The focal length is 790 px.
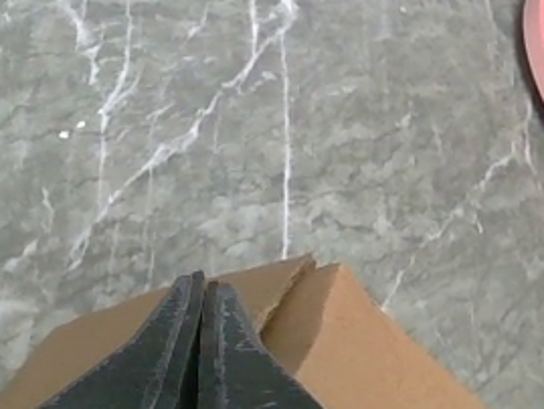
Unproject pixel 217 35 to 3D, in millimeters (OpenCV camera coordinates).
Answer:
(-30, -91, 426)

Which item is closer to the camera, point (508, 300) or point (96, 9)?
point (96, 9)

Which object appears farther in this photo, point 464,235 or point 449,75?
point 449,75

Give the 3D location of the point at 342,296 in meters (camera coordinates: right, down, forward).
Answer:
(0.016, 0.021, 0.182)

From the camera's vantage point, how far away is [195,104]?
40.3 centimetres

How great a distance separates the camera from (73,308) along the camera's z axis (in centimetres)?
33.2

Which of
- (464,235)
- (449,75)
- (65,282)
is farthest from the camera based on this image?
(449,75)

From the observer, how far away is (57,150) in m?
0.35

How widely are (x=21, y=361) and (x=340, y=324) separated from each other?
0.18m

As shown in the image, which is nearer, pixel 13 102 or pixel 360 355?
pixel 360 355

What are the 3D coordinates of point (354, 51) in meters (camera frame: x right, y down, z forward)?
(0.051, -0.094, 0.490)

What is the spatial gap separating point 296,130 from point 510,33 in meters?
0.25

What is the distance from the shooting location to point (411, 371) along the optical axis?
0.627 ft

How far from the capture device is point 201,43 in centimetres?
41.8

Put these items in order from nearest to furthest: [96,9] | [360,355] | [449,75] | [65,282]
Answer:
[360,355]
[65,282]
[96,9]
[449,75]

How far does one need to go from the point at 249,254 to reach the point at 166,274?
0.05 m

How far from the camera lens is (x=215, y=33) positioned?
1.397ft

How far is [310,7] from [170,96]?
0.13 metres

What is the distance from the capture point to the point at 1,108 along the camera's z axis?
1.108 feet

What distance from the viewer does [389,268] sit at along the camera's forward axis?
1.485ft

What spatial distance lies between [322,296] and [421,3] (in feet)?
1.35

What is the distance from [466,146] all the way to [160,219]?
0.24 metres

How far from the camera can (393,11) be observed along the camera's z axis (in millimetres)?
526
